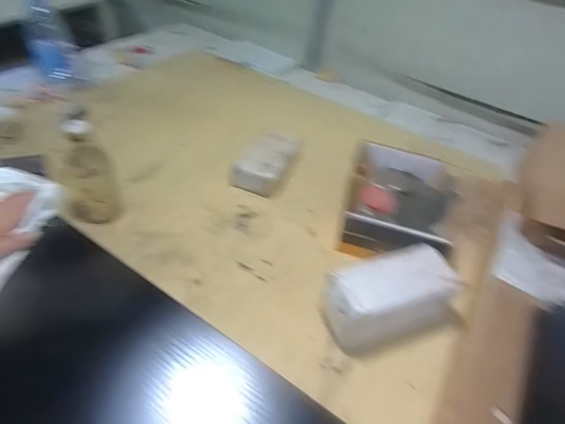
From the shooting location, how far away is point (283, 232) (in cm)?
80.6

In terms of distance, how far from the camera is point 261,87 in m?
1.299

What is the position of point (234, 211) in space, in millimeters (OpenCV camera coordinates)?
(-108, -2, 844)

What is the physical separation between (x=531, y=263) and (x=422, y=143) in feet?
1.614

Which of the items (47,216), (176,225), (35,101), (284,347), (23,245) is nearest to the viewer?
(23,245)

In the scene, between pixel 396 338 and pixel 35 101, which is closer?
pixel 396 338

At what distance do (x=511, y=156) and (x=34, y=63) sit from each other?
1.676 m

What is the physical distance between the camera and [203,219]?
81.7 centimetres

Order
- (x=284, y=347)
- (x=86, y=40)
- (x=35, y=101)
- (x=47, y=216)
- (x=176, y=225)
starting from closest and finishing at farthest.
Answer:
1. (x=47, y=216)
2. (x=284, y=347)
3. (x=176, y=225)
4. (x=35, y=101)
5. (x=86, y=40)

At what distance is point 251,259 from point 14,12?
55.34 inches

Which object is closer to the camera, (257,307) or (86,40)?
(257,307)

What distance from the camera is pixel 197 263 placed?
2.374 ft

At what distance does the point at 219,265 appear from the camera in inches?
28.49

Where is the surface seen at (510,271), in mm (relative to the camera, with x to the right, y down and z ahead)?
(500, 131, 820)

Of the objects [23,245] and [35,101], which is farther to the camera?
[35,101]

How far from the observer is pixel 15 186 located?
546 mm

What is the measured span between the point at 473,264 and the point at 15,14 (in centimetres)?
174.9

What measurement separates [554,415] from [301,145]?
76.6cm

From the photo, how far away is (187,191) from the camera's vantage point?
878mm

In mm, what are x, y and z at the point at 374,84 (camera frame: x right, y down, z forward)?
(369, -512, 1500)

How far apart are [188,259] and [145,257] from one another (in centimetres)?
8.0

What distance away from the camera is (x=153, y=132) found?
3.710ft

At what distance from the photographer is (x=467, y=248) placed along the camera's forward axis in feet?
2.724
